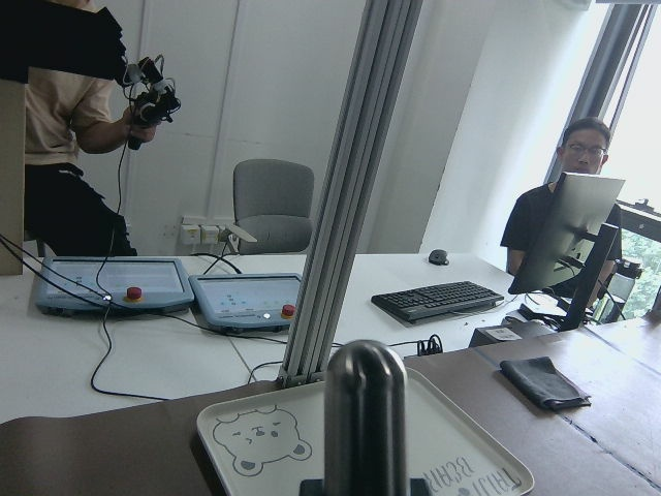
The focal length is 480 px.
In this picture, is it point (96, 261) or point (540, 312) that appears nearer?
point (96, 261)

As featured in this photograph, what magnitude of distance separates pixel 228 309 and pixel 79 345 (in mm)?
296

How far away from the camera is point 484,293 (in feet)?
4.81

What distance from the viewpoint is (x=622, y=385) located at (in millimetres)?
940

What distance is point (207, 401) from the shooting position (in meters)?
0.63

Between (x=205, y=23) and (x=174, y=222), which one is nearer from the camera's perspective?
(x=205, y=23)

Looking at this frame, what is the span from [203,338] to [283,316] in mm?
178

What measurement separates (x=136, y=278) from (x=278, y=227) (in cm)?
118.1

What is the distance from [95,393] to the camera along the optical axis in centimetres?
75.3

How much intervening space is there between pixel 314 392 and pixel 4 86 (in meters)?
0.81

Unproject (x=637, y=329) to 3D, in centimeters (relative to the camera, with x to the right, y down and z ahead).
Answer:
(80.8, 20.7, 126.2)

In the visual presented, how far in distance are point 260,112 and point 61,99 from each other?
127.3cm

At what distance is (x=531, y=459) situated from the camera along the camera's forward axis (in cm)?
67.1

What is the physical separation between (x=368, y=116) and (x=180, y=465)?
17.92 inches

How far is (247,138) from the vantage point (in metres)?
2.62

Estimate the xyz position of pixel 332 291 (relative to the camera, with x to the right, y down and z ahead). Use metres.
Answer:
(0.001, 0.057, 0.669)

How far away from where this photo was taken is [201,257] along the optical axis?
1.32 meters

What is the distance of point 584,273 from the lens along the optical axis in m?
1.32

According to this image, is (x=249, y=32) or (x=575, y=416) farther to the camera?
(x=249, y=32)

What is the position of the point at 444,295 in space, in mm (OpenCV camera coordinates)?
(329, 128, 1392)

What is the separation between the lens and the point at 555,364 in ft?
3.17

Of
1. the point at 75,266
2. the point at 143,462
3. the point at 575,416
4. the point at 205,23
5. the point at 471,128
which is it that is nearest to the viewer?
the point at 143,462

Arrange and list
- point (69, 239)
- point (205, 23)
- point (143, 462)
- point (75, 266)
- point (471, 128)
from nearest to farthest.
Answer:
point (143, 462) < point (75, 266) < point (69, 239) < point (205, 23) < point (471, 128)
